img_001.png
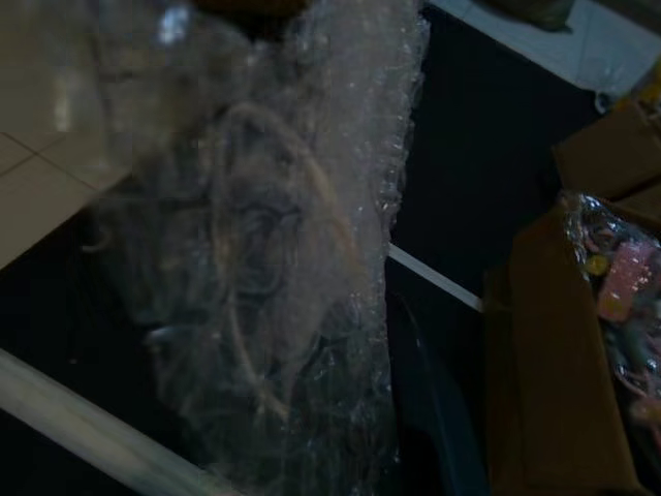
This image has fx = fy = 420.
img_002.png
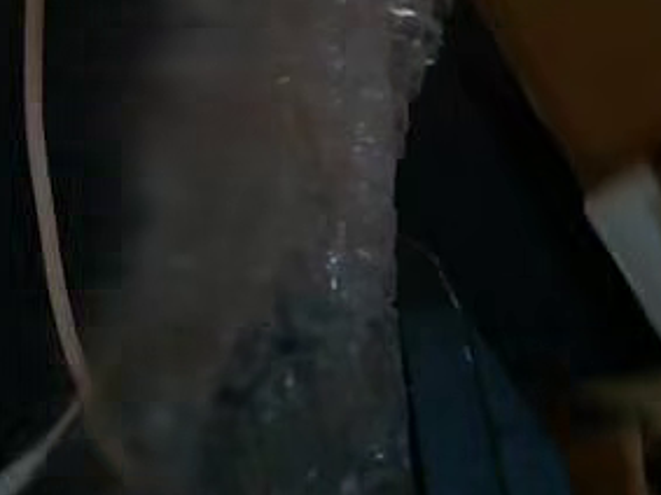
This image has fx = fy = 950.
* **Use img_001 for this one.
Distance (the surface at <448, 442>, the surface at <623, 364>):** 0.623 metres
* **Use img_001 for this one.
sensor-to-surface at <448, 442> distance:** 0.068 metres
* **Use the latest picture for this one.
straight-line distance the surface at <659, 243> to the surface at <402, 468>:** 0.865 metres
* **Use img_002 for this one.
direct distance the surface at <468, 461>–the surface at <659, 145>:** 0.880 metres
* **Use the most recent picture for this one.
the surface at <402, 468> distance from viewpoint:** 0.083 metres
